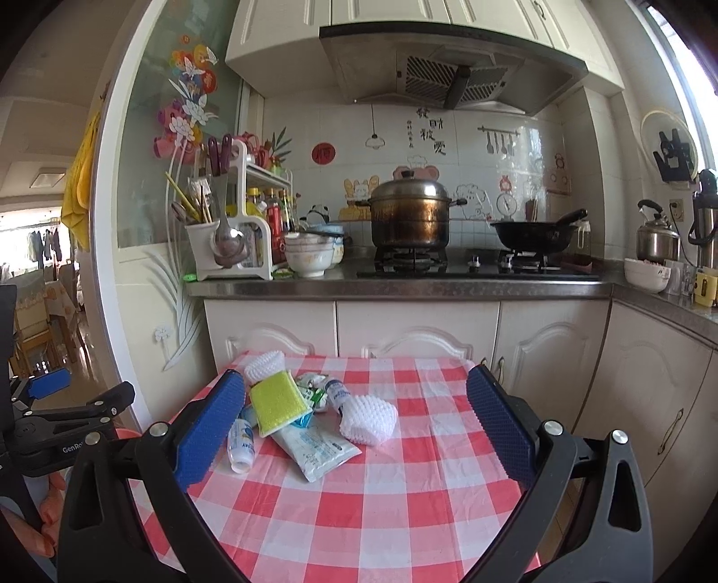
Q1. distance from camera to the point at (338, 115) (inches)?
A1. Around 40.7 inches.

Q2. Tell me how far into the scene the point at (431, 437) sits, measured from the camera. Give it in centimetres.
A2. Roughly 38.9 centimetres from the viewpoint.

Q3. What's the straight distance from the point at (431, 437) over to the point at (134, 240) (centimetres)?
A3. Close to 80.7 centimetres.

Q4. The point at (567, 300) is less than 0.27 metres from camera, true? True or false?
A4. False.

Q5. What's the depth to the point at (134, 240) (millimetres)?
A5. It's roughly 540 millimetres from the lens.

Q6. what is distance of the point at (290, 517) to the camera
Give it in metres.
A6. I'd say 0.248 metres.

